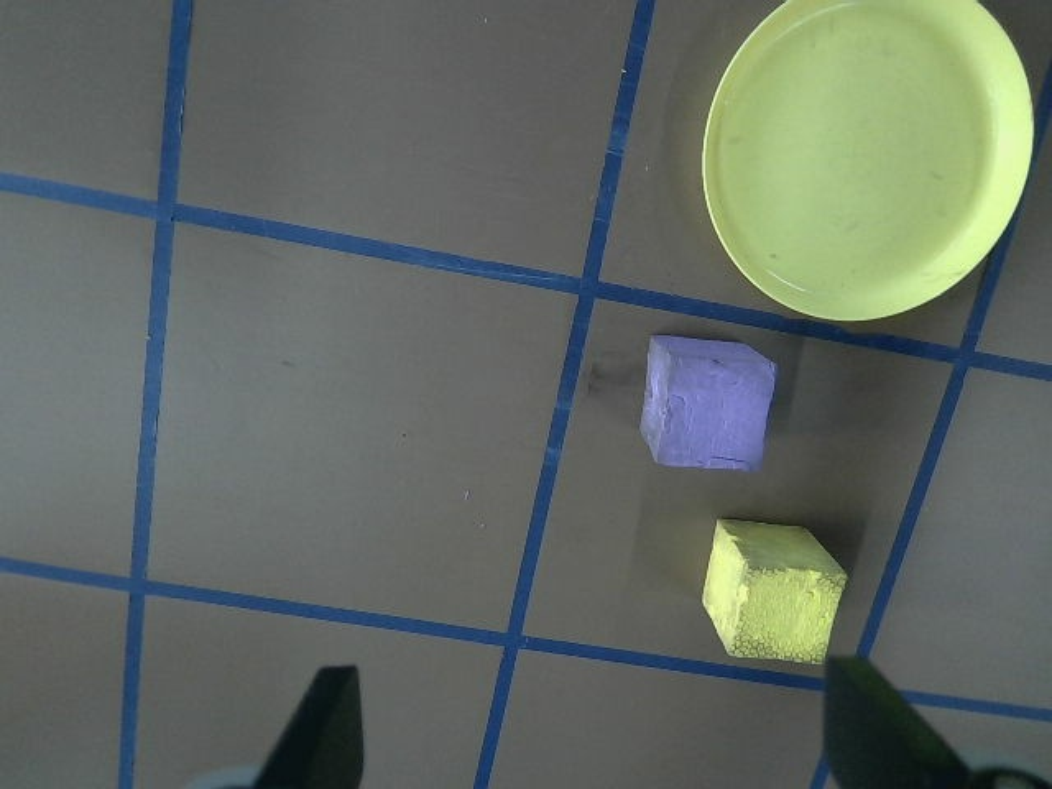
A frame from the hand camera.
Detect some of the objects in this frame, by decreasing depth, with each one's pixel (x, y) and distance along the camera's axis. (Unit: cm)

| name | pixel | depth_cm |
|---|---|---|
| yellow cube | [771, 590] | 43.4 |
| yellow plate | [862, 158] | 43.0 |
| purple cube | [707, 401] | 40.6 |

